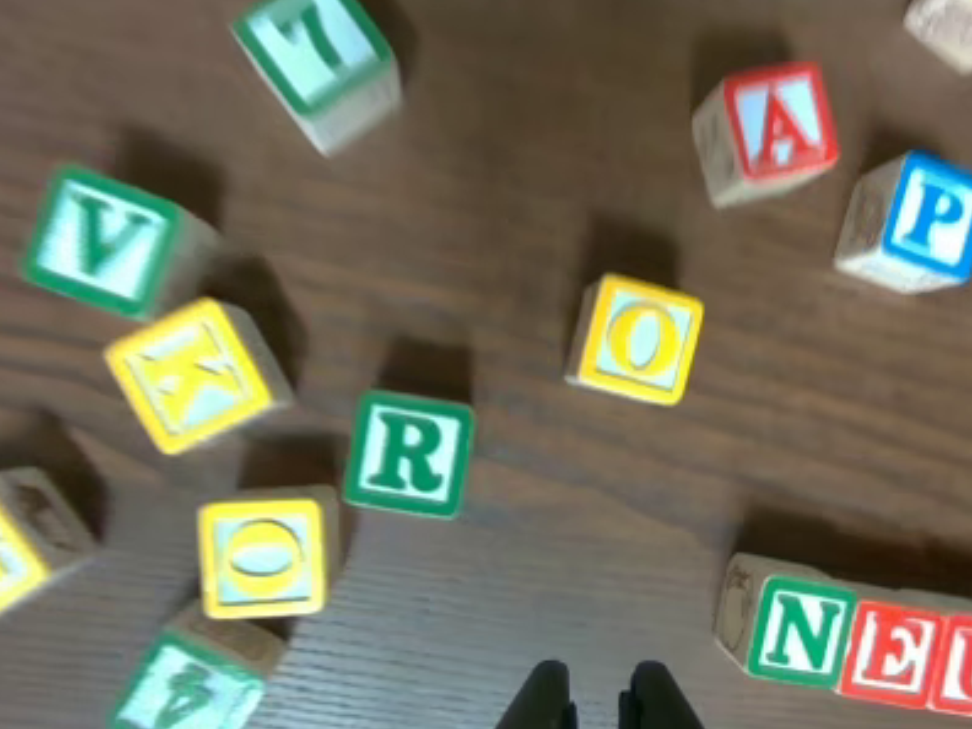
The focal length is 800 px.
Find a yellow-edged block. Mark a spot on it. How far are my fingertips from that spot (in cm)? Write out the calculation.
Where the fingertips would meet: pixel (584, 707), depth ≈ 9.5 cm
Yellow-edged block: pixel (268, 531), depth ≈ 20.3 cm
Ahead = object depth - fingertip depth = 20.3 - 9.5 = 10.8 cm
Right of the fingertips ≈ -8.2 cm
Down from the fingertips ≈ -0.7 cm
Total distance = sqrt(ahead^2 + right^2 + down^2) = sqrt(10.8^2 + (-8.2)^2 + (-0.7)^2) = 13.6 cm
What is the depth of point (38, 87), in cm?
21.6
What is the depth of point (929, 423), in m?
0.266
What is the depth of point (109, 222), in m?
0.194
